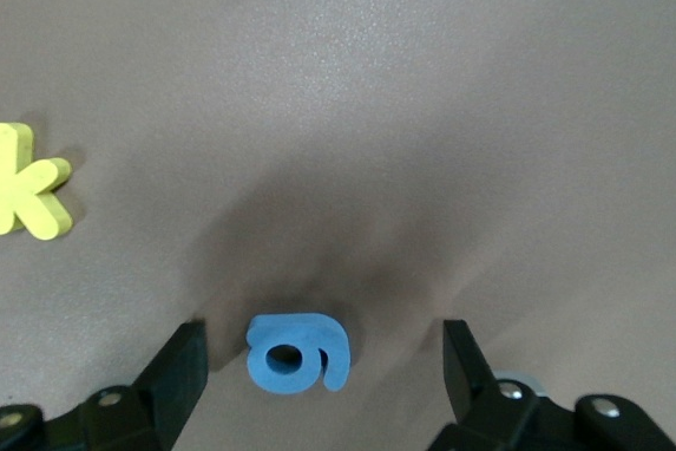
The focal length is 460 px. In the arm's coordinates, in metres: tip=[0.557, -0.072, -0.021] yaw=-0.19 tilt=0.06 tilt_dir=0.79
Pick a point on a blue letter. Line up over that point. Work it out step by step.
Blue letter: pixel (299, 353)
Going straight down, the gripper lands at: (324, 335)
Error right in the picture ≈ -0.008 m
Error up in the picture ≈ -0.001 m
Picture right, in the arm's axes = (cos(yaw), sin(yaw)) = (cos(-0.19), sin(-0.19)) = (0.982, -0.189)
Picture up, in the arm's axes = (-sin(yaw), cos(yaw)) = (0.189, 0.982)
Move = error right · picture right + error up · picture up = -0.008 · (0.982, -0.189) + (-0.001) · (0.189, 0.982) = (-0.008, 0.001) m
New position = tip + move = (0.557, -0.072) + (-0.008, 0.001) = (0.549, -0.071) m
Length of the move = √((-0.008)² + 0.001²) = 0.008 m
Lined up already (within 0.02 m)? 0.008 < 0.02, so yes
